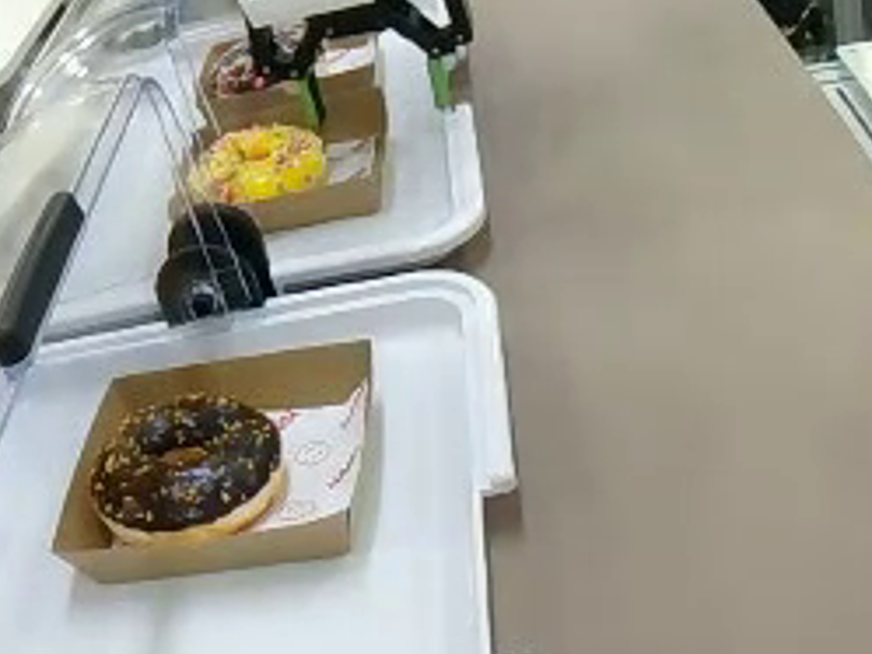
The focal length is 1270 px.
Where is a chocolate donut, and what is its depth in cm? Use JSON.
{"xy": [190, 466], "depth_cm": 58.8}
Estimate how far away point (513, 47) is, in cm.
95.2
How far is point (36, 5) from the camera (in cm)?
143.1
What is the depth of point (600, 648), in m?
0.489
